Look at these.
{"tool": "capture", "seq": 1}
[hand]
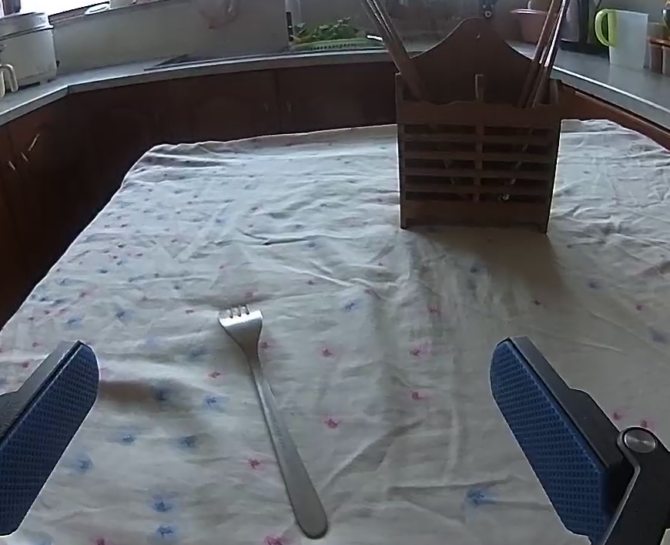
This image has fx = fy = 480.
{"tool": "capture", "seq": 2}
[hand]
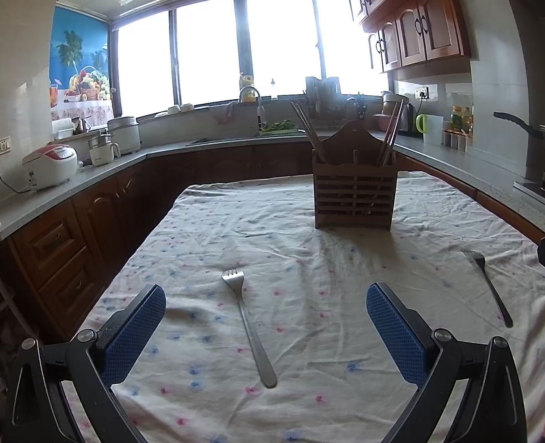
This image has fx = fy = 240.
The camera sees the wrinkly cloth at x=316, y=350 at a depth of 205 mm.
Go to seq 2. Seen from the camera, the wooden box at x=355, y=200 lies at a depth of 395 mm.
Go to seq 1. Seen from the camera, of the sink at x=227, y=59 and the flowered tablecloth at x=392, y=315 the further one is the sink.
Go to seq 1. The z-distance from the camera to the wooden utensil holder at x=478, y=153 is 385 mm.
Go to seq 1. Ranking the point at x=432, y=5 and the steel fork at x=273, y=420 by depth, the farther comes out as the point at x=432, y=5.
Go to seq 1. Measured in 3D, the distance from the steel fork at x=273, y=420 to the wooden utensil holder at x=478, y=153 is 274 mm.
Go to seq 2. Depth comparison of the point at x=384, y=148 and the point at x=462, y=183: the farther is the point at x=462, y=183.
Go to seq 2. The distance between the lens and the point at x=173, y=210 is 559 mm.
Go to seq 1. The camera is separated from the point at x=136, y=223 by 458 mm.
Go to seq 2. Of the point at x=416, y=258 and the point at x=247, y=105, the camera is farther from the point at x=247, y=105.
